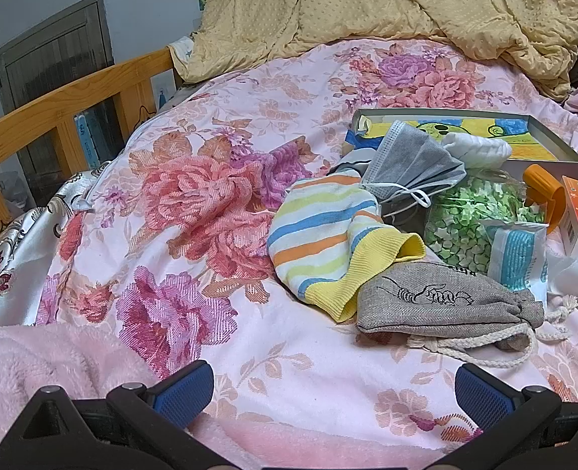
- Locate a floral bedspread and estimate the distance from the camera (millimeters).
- x=250, y=333, 264 millimetres
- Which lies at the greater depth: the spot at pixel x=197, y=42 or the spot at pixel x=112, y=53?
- The spot at pixel x=112, y=53
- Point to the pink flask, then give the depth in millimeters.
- Can't see any pink flask
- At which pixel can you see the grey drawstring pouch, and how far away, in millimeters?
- x=446, y=305, 232 millimetres
